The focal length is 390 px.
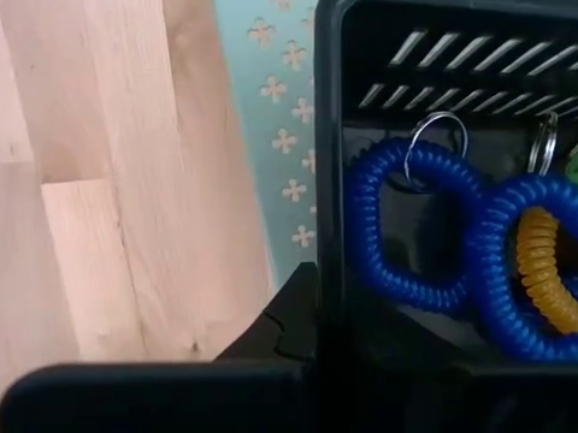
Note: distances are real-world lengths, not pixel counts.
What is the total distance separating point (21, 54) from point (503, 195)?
0.271 m

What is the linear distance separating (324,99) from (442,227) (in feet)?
0.386

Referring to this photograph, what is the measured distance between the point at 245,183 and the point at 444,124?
134 millimetres

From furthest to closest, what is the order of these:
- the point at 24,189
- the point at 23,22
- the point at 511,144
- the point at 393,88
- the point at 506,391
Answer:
the point at 24,189
the point at 23,22
the point at 511,144
the point at 393,88
the point at 506,391

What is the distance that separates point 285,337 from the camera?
0.065m

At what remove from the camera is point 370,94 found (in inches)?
6.03

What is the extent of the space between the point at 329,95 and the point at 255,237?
0.201 metres

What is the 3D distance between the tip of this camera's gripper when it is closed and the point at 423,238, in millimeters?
85

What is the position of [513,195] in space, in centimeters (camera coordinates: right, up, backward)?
(8.8, 0.8, -15.3)

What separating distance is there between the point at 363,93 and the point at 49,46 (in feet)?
0.645

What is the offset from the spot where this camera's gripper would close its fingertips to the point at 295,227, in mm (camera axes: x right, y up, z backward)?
(-5, 10, -169)

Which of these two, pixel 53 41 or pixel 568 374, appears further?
pixel 53 41

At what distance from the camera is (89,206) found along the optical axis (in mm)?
259

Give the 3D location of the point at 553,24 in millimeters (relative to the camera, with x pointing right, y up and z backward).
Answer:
(69, 50, -101)

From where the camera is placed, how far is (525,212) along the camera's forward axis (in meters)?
0.164

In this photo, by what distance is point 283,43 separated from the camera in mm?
243

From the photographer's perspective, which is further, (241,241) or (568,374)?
(241,241)

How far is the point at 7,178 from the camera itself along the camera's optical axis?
0.248m

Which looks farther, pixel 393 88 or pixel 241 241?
pixel 241 241

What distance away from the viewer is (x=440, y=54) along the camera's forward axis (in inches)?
4.73

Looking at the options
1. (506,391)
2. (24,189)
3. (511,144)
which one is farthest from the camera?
(24,189)

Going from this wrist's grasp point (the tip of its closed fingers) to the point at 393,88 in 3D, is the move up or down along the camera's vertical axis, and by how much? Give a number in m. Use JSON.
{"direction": "up", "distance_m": 0.066}

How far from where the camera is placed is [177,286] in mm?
280

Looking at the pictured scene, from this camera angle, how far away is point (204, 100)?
0.248 meters

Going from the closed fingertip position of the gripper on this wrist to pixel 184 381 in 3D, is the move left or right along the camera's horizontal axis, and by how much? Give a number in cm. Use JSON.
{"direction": "left", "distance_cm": 1.9}

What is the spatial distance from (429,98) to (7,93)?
243 millimetres

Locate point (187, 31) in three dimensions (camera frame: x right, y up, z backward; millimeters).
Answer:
(-62, 113, -236)
